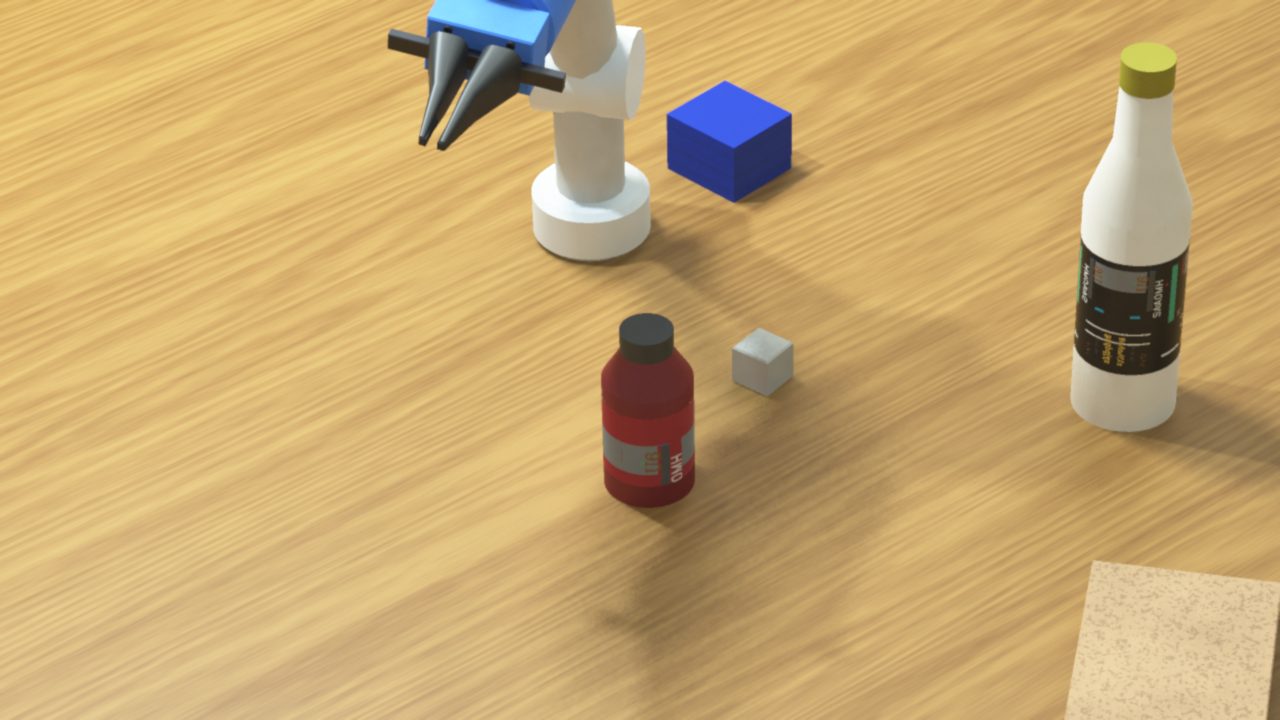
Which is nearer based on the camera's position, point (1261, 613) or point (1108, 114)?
point (1261, 613)

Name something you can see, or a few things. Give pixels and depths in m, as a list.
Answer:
- block (762, 361): 2.123 m

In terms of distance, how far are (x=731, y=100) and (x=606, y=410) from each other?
349 mm

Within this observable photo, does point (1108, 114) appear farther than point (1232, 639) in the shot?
Yes

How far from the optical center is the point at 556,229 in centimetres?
223.8

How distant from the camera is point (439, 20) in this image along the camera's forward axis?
190.5 centimetres

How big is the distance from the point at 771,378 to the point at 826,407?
0.036 meters

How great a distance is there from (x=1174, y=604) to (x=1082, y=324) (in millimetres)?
201

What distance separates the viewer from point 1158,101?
1.991 m

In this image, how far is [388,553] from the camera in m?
2.028

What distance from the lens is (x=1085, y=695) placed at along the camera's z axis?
1895mm

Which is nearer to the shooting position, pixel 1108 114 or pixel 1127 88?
pixel 1127 88

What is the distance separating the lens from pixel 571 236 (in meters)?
2.235

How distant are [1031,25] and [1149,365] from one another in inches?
17.46

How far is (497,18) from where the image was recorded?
6.263 feet

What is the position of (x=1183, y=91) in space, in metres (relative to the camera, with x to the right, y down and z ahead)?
(0.351, -0.173, 2.391)

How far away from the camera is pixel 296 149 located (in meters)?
2.354

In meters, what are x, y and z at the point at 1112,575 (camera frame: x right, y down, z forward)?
(0.251, 0.115, 1.971)
